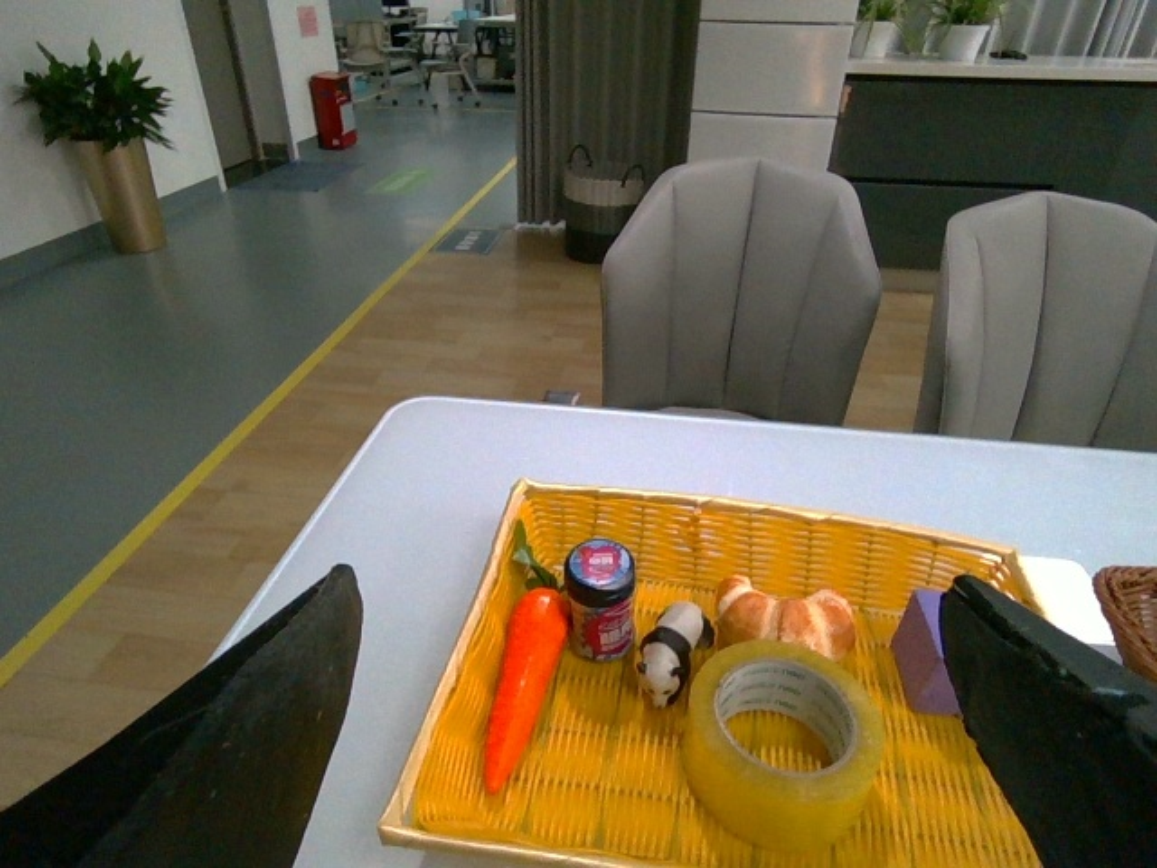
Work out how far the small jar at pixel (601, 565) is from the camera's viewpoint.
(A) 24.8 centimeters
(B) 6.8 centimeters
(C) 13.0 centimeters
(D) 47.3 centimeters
D
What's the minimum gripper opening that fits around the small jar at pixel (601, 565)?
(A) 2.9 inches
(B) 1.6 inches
B
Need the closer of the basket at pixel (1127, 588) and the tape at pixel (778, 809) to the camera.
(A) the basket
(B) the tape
B
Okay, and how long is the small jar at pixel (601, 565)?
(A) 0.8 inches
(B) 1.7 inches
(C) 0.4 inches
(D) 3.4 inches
D
